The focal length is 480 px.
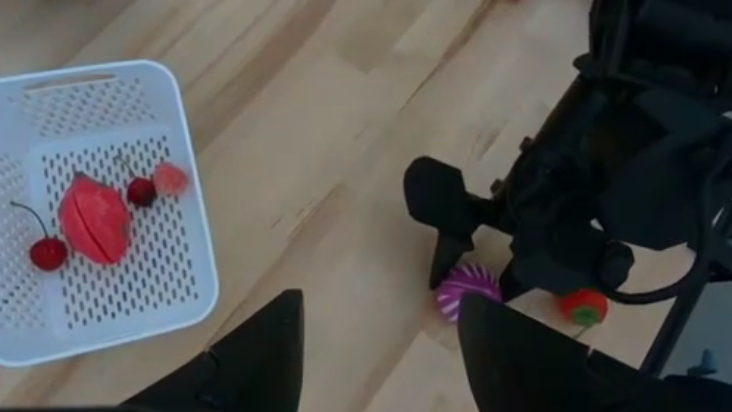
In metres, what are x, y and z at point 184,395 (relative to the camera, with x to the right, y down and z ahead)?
(-0.023, 0.024, 0.058)

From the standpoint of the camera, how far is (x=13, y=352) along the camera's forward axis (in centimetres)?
29.3

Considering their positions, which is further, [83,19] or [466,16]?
[466,16]

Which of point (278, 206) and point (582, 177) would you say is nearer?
point (582, 177)

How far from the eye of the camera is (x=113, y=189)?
359mm

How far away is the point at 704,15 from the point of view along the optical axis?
264 mm

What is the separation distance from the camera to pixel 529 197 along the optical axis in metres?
0.333

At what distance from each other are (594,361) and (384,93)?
423mm

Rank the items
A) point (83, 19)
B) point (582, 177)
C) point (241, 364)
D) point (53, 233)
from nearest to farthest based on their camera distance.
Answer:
point (241, 364) → point (582, 177) → point (53, 233) → point (83, 19)

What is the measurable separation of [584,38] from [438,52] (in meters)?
0.175

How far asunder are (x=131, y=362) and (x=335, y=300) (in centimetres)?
17.3

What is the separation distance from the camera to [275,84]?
0.449m

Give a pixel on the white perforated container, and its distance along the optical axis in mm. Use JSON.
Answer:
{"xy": [166, 274], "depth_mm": 380}

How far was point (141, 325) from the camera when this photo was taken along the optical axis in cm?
36.7

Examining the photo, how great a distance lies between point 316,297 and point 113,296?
0.165 metres

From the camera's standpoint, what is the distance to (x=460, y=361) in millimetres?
422

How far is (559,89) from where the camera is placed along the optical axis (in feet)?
1.714

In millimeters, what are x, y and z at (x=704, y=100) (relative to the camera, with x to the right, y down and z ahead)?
(174, -54, 257)
